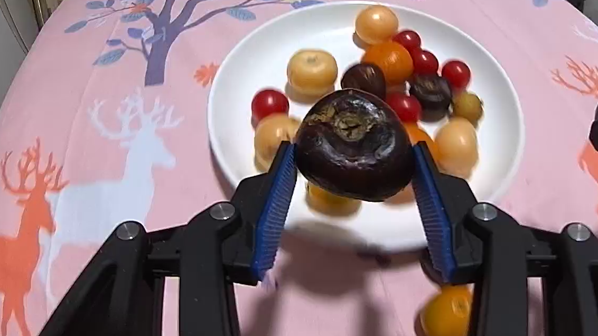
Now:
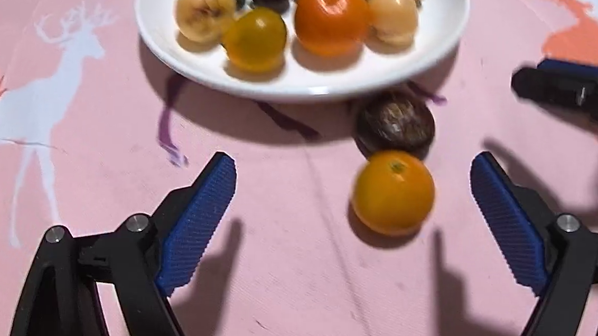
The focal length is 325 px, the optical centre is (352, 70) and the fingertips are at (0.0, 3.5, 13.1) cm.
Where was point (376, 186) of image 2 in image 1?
[443, 319]
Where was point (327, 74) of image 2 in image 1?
[397, 209]
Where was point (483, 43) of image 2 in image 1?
[530, 162]
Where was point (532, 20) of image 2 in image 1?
[574, 121]
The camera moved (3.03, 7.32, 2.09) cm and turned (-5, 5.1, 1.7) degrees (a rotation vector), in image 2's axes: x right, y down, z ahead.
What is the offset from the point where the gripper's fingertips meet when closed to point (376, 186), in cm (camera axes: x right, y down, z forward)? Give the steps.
Same point in image 1: (443, 319)
Lens distortion: too large to triangulate
Depth by eye ≈ 12.8 cm
Right of the camera ≈ 1.0 cm
Down from the camera ≈ 4.8 cm
Offset = (right, down, depth) - fingertips = (1.0, 4.8, 12.8) - (0.0, 3.5, 13.1) = (1.0, 1.3, -0.3) cm
Between the fingers? maybe
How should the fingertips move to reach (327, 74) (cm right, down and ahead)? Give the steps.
Same point in image 1: (397, 209)
Lens distortion: too large to triangulate
Depth by eye ≈ 19.9 cm
Right of the camera = (x - centre x) × depth / focal length = (327 - 352) × 19.9 / 325 = -1.5 cm
Down from the camera = (y - centre y) × depth / focal length = (74 - 70) × 19.9 / 325 = 0.2 cm
Offset = (right, down, depth) - fingertips = (-1.5, 0.2, 19.9) - (0.0, 3.5, 13.1) = (-1.5, -3.3, 6.8) cm
Between the fingers? no
